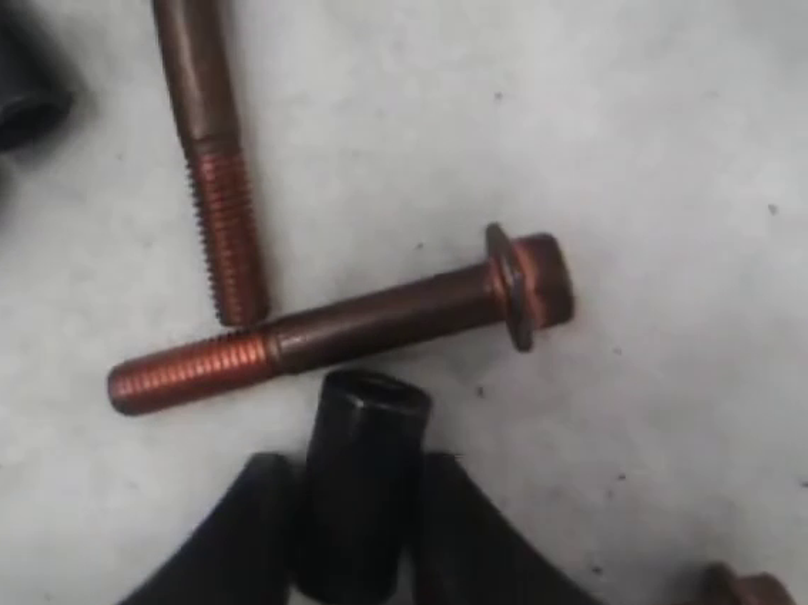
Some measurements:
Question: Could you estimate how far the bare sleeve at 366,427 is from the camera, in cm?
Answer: 10.2 cm

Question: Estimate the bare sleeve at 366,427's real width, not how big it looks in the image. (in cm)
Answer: 1.8 cm

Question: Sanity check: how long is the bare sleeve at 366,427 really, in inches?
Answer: 1.4 in

